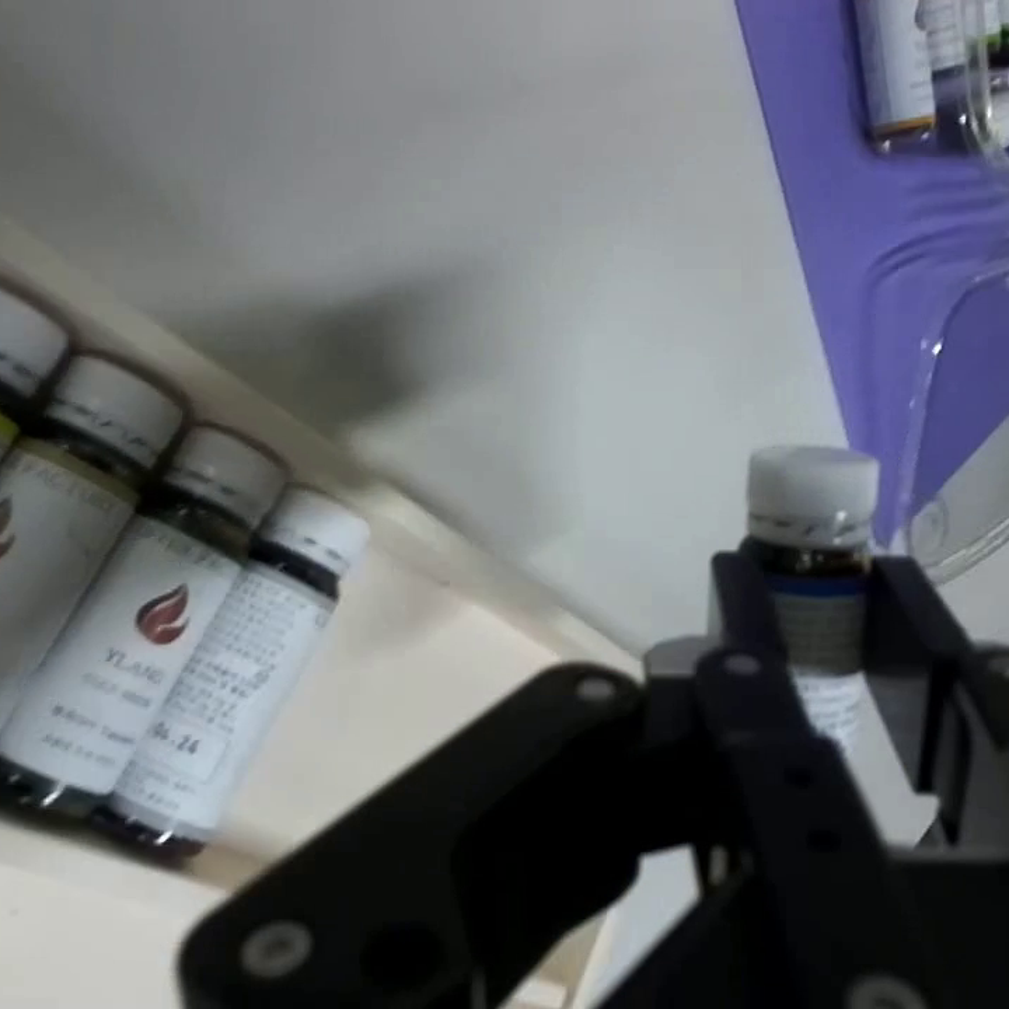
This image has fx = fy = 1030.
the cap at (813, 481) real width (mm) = 21
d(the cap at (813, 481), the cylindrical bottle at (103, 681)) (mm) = 136
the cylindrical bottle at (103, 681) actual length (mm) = 79
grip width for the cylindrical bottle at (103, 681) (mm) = 22
